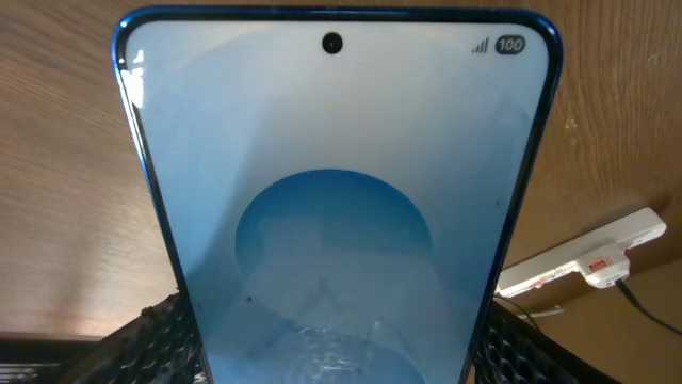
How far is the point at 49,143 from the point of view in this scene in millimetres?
168

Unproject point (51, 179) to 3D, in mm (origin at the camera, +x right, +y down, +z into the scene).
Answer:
(-157, -7, 186)

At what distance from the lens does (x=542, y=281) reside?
48.1 centimetres

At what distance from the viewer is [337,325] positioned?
8.6 cm

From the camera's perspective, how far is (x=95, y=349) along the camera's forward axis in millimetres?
65

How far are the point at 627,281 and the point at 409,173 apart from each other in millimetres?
886

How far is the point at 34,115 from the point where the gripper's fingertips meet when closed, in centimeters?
16.6

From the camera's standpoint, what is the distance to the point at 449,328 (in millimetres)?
85

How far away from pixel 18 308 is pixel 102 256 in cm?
10.7

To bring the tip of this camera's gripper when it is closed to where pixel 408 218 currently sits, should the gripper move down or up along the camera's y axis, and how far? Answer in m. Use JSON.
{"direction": "up", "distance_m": 0.028}

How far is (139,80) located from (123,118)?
129 millimetres

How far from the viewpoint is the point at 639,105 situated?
0.25 m

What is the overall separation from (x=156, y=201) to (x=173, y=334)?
0.130ft

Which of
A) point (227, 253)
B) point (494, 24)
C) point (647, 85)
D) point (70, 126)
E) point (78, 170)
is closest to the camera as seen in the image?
point (494, 24)

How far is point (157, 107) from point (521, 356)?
9.0cm

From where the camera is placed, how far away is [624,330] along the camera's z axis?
686 millimetres

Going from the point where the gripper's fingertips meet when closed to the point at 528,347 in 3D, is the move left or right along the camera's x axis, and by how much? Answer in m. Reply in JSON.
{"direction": "right", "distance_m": 0.041}

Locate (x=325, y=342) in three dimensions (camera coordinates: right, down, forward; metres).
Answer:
(-0.004, 0.039, 0.089)

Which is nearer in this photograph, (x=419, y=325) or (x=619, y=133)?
(x=419, y=325)

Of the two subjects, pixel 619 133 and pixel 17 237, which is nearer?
pixel 17 237

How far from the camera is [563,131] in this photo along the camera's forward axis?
25.5 centimetres

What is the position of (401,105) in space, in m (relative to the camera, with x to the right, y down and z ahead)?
(0.011, -0.015, 0.061)

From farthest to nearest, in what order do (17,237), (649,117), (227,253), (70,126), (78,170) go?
1. (649,117)
2. (17,237)
3. (78,170)
4. (70,126)
5. (227,253)

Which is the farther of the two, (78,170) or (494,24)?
(78,170)

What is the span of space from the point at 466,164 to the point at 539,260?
472 millimetres

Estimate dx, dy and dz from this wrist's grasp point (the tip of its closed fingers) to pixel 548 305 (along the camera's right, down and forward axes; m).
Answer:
(0.442, 0.207, 0.638)

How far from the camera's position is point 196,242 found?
0.247 ft
